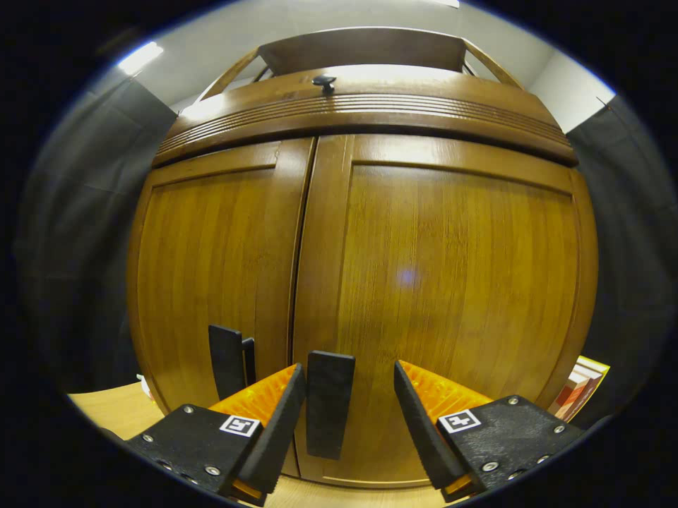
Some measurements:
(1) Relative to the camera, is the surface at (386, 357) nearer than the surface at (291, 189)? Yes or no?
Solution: yes
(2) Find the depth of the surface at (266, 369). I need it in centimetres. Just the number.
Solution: 17.3
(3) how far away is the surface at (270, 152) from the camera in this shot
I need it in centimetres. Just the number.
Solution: 19.6
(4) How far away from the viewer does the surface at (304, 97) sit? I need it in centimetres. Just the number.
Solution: 20.0
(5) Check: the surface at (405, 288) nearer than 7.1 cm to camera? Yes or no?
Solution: no
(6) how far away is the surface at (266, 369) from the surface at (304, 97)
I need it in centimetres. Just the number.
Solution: 32.7
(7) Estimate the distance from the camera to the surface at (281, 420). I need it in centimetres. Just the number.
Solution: 8.0
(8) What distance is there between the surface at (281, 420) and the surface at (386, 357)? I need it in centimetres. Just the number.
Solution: 9.9
